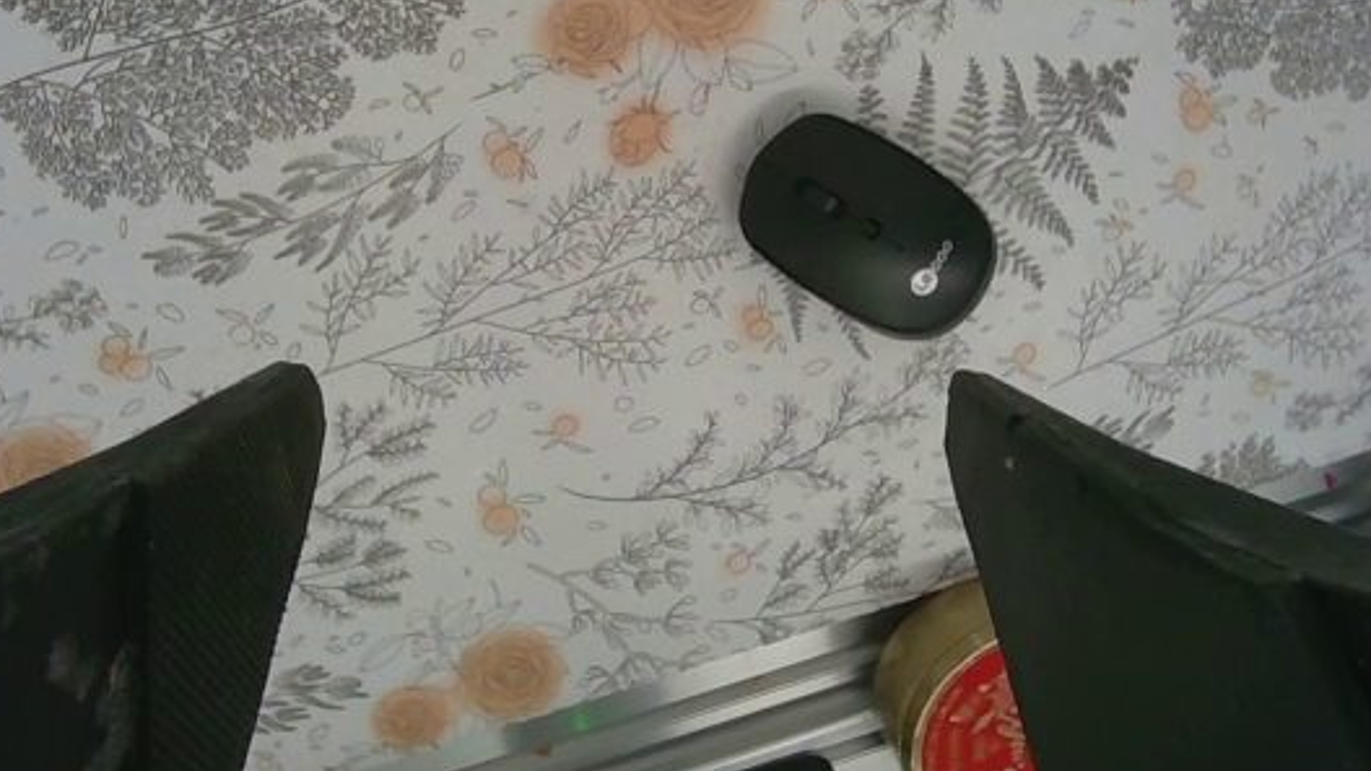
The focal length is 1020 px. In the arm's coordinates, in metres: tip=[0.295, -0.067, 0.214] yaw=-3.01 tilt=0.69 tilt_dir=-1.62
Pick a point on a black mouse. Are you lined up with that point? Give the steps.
Black mouse: at (847, 208)
Spot straight below the gripper: (546, 204)
Offset right in the image ≈ 0.098 m
Offset up in the image ≈ 0.000 m
Image right, in the arm's axes = (cos(yaw), sin(yaw)) = (cos(-3.01), sin(-3.01)) = (-0.991, -0.131)
Image up, in the arm's axes = (-sin(yaw), cos(yaw)) = (0.131, -0.991)
Move = offset right × image right + offset up × image up = 0.098 × (-0.991, -0.131) + 0.000 × (0.131, -0.991) = (-0.097, -0.013) m
Goal = tip + move = (0.295, -0.067) + (-0.097, -0.013) = (0.198, -0.080) m
Length of the move = √((-0.097)² + (-0.013)²) = 0.098 m
Lined up (within 0.02 m)? 0.098 ≥ 0.02, so no
